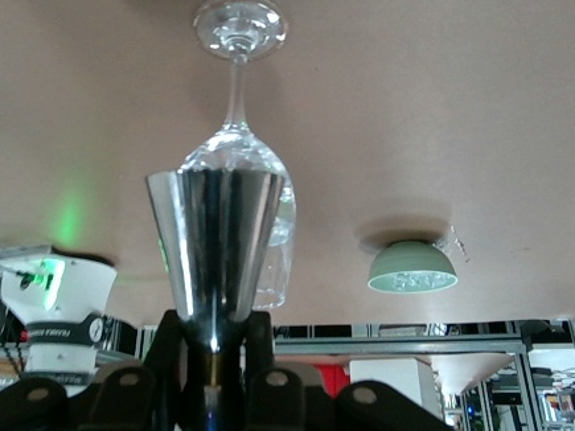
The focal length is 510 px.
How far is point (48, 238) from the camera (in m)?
0.81
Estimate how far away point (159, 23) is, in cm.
37.1
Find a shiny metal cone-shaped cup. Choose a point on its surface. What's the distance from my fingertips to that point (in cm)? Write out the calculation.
Where the fingertips would meet: pixel (215, 360), depth ~ 16.4 cm
Shiny metal cone-shaped cup: pixel (214, 214), depth ~ 13.4 cm
Ahead = object depth - fingertip depth = 13.4 - 16.4 = -3.0 cm
Right of the fingertips ~ 0.2 cm
Down from the fingertips ~ -5.0 cm
Total distance = sqrt(ahead**2 + right**2 + down**2) = sqrt((-3.0)**2 + 0.2**2 + (-5.0)**2) = 5.8 cm
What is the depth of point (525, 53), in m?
0.39
